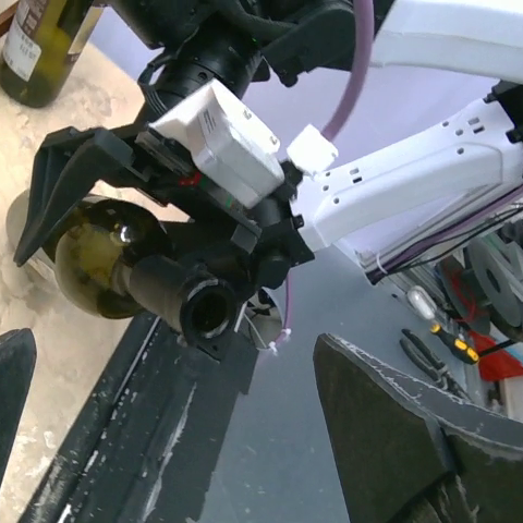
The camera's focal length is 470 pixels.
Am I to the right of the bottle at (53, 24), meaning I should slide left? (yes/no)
yes

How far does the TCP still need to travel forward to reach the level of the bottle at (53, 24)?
roughly 0.409 meters

